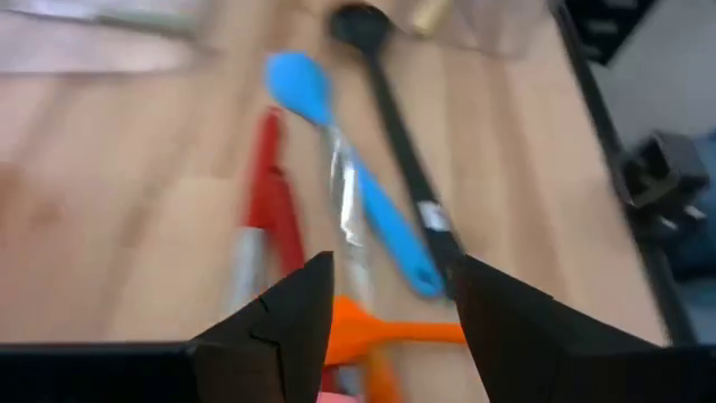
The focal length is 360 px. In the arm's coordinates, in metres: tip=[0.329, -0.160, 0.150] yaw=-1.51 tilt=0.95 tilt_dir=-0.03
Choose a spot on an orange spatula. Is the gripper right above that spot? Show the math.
Orange spatula: at (392, 334)
Going straight down, the gripper lands at: (355, 353)
Offset right in the picture ≈ 0.022 m
Offset up in the picture ≈ 0.011 m
Picture right, in the arm's axes = (cos(yaw), sin(yaw)) = (cos(-1.51), sin(-1.51)) = (0.061, -0.998)
Picture up, in the arm's axes = (-sin(yaw), cos(yaw)) = (0.998, 0.061)
Move = offset right × picture right + offset up × picture up = 0.022 × (0.061, -0.998) + 0.011 × (0.998, 0.061) = (0.012, -0.021) m
Target = tip + move = (0.329, -0.160) + (0.012, -0.021) = (0.341, -0.181) m
Distance to move = √(0.012² + (-0.021)²) = 0.024 m
Lined up (within 0.02 m)? 0.024 ≥ 0.02, so no
